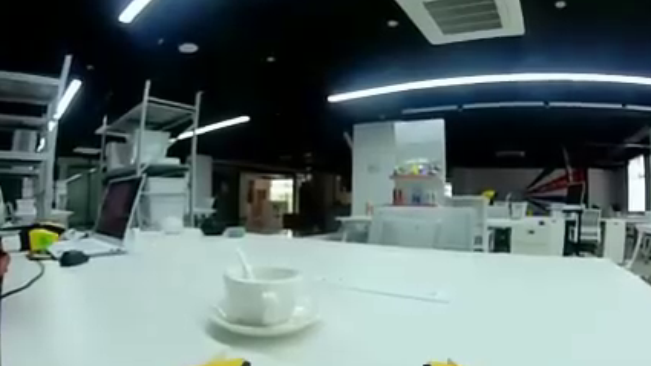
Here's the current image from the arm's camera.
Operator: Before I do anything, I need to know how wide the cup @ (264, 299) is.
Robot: 91 mm
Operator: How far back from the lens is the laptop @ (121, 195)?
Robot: 971 mm
